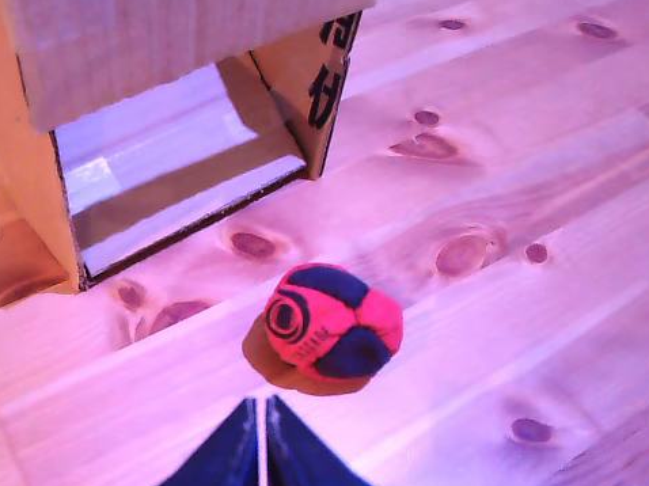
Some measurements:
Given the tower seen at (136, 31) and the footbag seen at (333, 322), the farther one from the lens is the footbag.
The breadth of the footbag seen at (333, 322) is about 0.055 metres.
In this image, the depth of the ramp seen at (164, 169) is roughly 0.310 metres.
